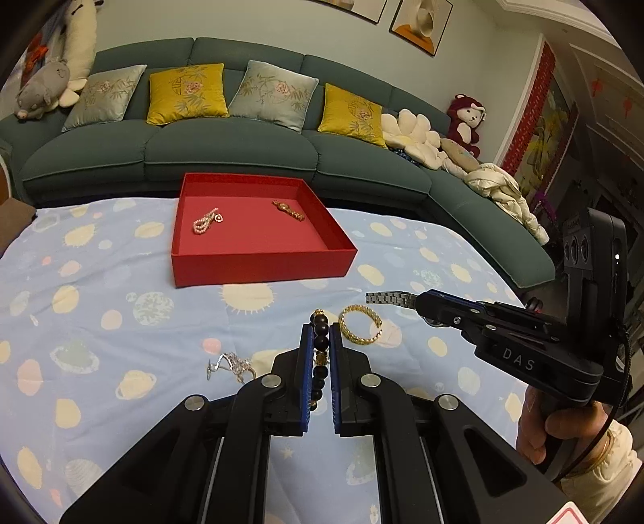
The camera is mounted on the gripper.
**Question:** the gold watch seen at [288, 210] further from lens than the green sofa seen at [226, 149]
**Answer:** No.

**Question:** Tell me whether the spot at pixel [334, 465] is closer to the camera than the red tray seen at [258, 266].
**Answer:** Yes.

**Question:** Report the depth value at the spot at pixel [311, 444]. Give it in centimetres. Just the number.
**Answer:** 18.2

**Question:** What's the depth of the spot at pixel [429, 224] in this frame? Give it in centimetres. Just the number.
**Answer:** 65.9

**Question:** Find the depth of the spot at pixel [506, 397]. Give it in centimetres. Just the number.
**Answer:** 26.8

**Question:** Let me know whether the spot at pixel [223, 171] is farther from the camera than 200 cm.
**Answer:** No.

